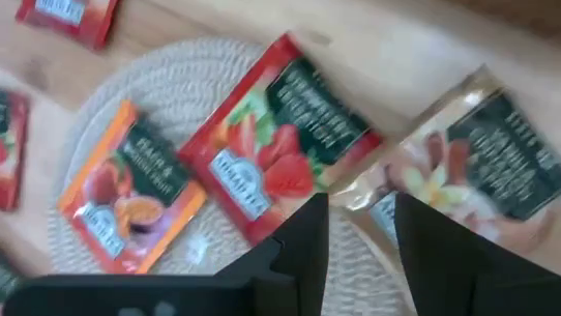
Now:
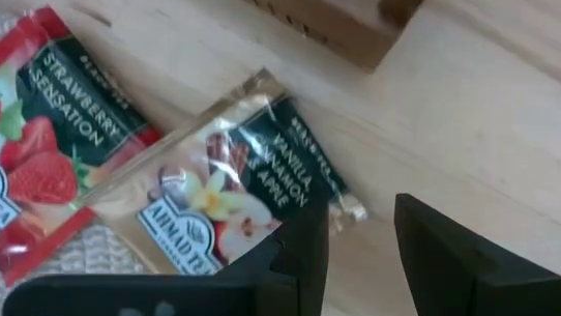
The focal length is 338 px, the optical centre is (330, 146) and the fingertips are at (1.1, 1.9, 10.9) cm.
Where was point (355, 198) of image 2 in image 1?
out of view
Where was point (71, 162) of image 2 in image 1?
[309, 162]
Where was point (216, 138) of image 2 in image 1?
[436, 135]
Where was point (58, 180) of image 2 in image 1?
[299, 178]
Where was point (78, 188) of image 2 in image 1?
[313, 184]
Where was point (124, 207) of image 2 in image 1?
[359, 202]
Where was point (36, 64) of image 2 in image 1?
[281, 81]
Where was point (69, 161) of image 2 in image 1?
[307, 161]
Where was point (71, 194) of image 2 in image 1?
[309, 189]
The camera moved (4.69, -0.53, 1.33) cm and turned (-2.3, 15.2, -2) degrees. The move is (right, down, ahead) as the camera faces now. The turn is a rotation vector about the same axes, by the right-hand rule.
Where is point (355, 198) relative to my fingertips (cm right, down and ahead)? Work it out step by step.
In image 1: out of view, so can't triangulate
Depth ≈ 12.9 cm
Right of the camera = (x − centre x) × depth / focal length = (355 − 330) × 12.9 / 338 = 1.0 cm
Down from the camera = (y − centre y) × depth / focal length = (198 − 146) × 12.9 / 338 = 2.0 cm
From the fingertips = (right, down, depth) − fingertips = (1.0, 2.0, 12.9) − (1.1, 1.9, 10.9) = (-0.1, 0.1, 2.0) cm
Between the fingers? no
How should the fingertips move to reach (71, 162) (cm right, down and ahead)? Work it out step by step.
In image 1: (309, 162)
Lens distortion: small
Corrected for the turn = (309, 162) rotated by (2.3, -15.2, 2) degrees = (215, 146)
Disparity in x = 215 − 71 = 144 px
Pixels from centre = 215 − 330 = -115 px
Depth = (focal length × move right − pixels from centre × move ahead) / disparity = (338 × 4.69 − (-115) × 1.33) / 144 = (1585.22 − (-152.95)) / 144 = 1738.17 / 144 = 12.1 cm
Right of the camera = (x − centre x) × depth / focal length = (71 − 330) × 12.1 / 338 = -9.3 cm
Down from the camera = (y − centre y) × depth / focal length = (162 − 146) × 12.1 / 338 = 0.6 cm
From the fingertips = (right, down, depth) − fingertips = (-9.3, 0.6, 12.1) − (1.1, 1.9, 10.9) = (-10.4, -1.3, 1.2) cm
Between the fingers? no
